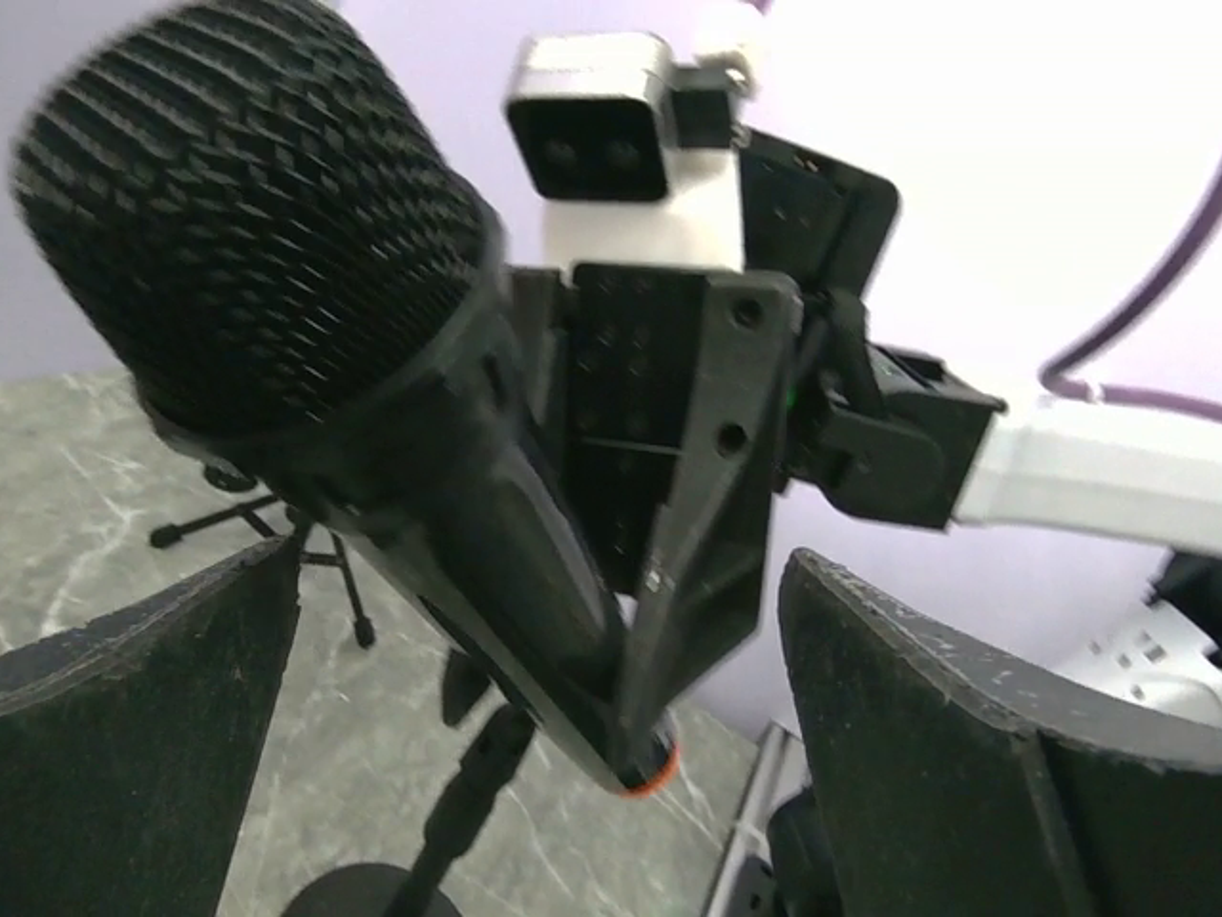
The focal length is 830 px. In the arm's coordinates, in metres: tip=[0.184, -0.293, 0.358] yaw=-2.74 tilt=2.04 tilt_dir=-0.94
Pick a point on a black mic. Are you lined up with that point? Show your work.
Black mic: pixel (272, 243)
Going straight down, the gripper lands at: (537, 560)
Offset right in the image ~ -0.047 m
Offset up in the image ~ -0.050 m, after correcting for the viewing angle (in raw pixels, the point is above the landing spot)
Image right, in the arm's axes = (cos(yaw), sin(yaw)) = (cos(-2.74), sin(-2.74)) = (-0.920, -0.391)
Image up, in the arm's axes = (-sin(yaw), cos(yaw)) = (0.391, -0.920)
Move = offset right * image right + offset up * image up = -0.047 * (-0.920, -0.391) + (-0.050) * (0.391, -0.920) = (0.024, 0.064) m
Target = tip + move = (0.184, -0.293) + (0.024, 0.064) = (0.208, -0.229) m
Length of the move = sqrt(0.024**2 + 0.064**2) = 0.068 m
Lined up (within 0.02 m)? 0.068 >= 0.02, so no
